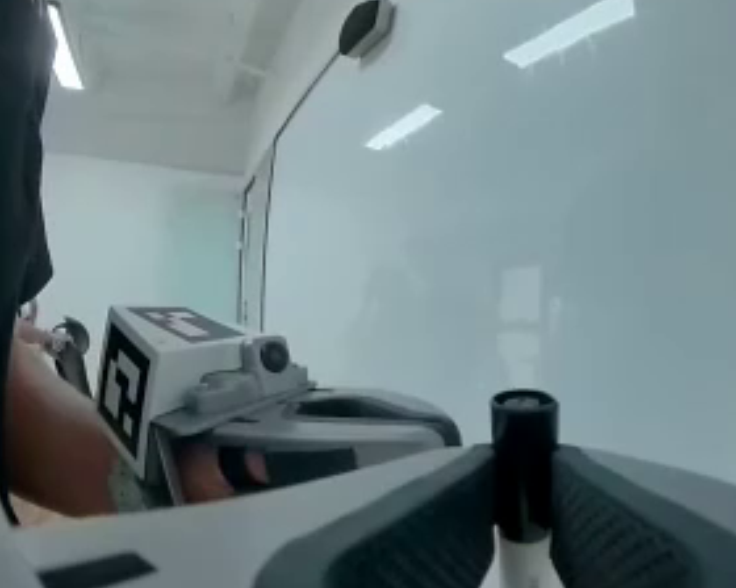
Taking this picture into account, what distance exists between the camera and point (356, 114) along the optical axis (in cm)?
58.2

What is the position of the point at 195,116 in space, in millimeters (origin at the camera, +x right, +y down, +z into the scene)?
(-2016, -1884, 4357)

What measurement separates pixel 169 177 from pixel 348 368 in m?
4.652

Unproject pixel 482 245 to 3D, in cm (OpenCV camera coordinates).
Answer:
(9.0, -3.9, 30.8)

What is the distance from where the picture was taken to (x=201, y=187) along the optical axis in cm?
443.1

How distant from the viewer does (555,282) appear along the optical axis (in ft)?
0.781

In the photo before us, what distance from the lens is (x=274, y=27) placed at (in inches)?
122.15

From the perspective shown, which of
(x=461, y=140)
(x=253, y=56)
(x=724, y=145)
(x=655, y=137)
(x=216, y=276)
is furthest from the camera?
(x=216, y=276)

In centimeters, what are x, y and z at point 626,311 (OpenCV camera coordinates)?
(14.1, 1.3, 18.9)

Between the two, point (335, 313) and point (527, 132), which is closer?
point (527, 132)

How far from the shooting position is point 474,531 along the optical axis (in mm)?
99

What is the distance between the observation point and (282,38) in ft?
10.651

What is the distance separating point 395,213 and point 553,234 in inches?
9.19

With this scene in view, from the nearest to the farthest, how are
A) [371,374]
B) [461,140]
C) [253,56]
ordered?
[461,140] < [371,374] < [253,56]

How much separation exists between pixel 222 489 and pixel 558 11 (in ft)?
1.209

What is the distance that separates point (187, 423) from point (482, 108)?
0.304 meters

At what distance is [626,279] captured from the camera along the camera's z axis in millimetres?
188

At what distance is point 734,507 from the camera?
5.1cm

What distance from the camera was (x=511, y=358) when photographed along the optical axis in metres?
0.278

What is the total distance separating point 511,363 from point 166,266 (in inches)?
190.47

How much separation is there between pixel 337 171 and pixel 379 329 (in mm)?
286

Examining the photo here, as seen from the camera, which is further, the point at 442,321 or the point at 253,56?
the point at 253,56

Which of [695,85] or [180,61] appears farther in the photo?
[180,61]
